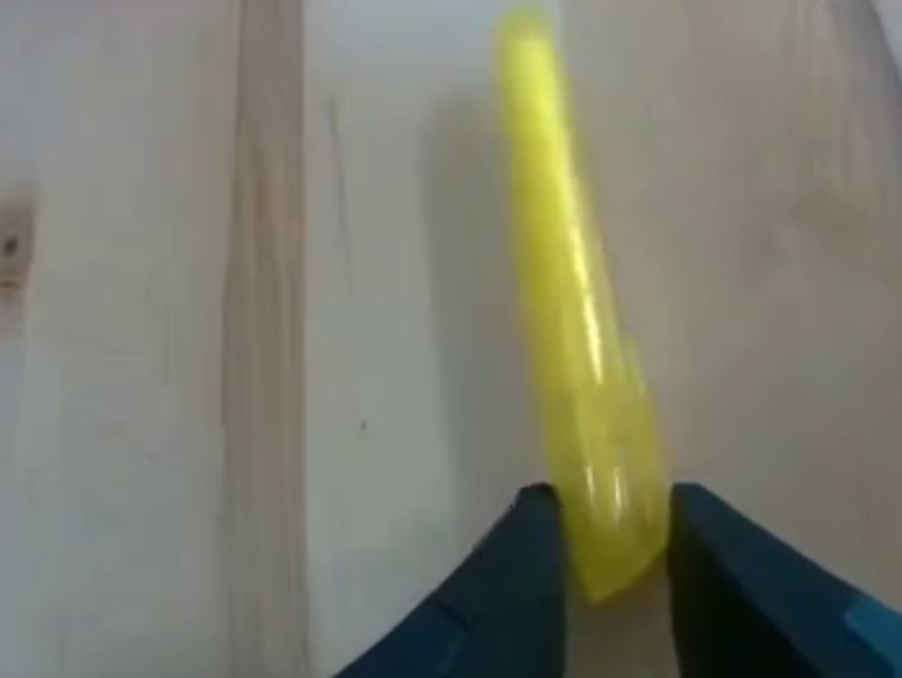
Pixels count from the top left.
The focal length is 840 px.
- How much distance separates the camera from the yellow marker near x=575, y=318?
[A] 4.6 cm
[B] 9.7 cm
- [B]
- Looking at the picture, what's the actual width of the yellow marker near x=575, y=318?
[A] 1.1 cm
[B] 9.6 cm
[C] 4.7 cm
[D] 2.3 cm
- [A]
